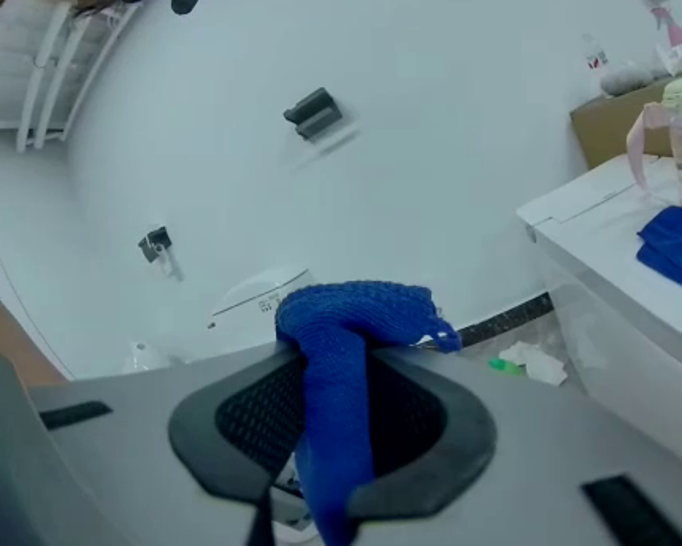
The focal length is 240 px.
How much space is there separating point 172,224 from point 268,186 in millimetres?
674

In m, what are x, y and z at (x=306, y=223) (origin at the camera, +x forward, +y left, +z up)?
(0.904, 0.133, 0.191)

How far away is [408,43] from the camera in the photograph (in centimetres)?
56.3

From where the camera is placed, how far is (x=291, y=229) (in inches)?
36.67

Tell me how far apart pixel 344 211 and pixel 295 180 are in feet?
0.75

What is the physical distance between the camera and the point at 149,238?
1.08 metres

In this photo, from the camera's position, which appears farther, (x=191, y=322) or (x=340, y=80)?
(x=191, y=322)

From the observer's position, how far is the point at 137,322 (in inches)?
62.75

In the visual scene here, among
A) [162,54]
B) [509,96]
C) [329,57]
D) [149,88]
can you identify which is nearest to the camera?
[509,96]

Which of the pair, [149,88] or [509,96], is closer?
[509,96]

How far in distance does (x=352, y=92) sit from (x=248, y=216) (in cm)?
65.4

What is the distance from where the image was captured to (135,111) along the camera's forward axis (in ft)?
3.14

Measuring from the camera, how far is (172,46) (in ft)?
2.47

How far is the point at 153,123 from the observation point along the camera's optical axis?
0.95 metres

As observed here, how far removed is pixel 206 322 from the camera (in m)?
1.27

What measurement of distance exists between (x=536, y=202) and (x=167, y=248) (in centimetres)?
164.6

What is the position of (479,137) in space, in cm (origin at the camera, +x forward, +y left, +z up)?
(63.3, -46.3, 42.7)

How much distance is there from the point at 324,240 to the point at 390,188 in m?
0.32

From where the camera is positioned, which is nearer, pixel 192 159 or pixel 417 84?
pixel 417 84

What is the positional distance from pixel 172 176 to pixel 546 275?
5.160 ft

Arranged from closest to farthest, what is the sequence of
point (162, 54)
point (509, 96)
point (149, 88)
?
point (509, 96) → point (162, 54) → point (149, 88)

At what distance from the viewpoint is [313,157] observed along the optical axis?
0.81 m

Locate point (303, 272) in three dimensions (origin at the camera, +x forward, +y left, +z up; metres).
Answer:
(0.773, 0.120, 0.001)
